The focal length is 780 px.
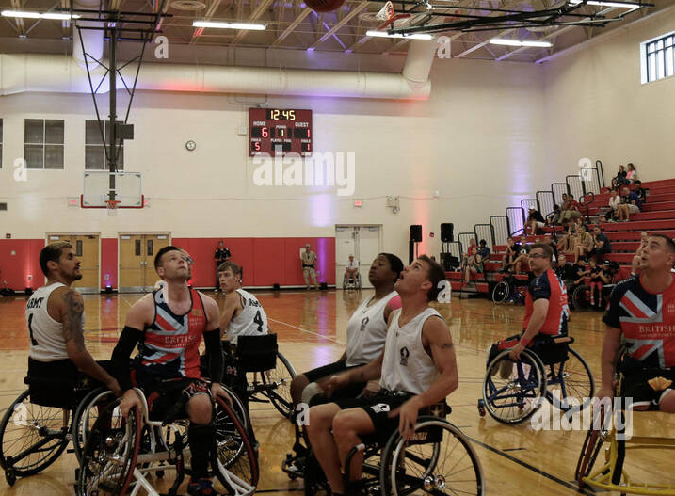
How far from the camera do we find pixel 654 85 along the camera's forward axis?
18551 mm

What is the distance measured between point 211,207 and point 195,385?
1740 centimetres

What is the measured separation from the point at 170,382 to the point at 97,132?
17493 millimetres

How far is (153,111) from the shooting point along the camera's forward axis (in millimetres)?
20311

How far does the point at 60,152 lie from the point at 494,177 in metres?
12.0

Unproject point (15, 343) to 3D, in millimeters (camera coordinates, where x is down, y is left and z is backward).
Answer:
(1294, 4395, -10510)

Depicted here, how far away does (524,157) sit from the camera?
902 inches

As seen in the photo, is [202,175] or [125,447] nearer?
[125,447]

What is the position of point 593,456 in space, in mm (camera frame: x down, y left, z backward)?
(1059, -1304, -4091)

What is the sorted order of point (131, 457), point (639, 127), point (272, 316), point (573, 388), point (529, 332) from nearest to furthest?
point (131, 457) → point (529, 332) → point (573, 388) → point (272, 316) → point (639, 127)

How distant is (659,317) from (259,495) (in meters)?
2.20

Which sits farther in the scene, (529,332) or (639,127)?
(639,127)

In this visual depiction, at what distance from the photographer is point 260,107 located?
68.7 feet

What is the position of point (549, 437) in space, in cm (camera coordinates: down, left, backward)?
(124, -139, -526)

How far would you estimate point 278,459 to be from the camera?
187 inches

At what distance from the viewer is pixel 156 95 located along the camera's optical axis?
66.8ft

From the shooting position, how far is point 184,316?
12.7 ft

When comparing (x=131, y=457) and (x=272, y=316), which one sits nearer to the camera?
(x=131, y=457)

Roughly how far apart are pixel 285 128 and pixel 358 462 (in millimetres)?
18224

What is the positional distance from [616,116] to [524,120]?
3.41 meters

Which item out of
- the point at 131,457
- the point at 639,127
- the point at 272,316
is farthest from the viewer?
the point at 639,127

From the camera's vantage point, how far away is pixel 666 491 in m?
3.66

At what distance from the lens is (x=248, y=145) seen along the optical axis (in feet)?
68.7
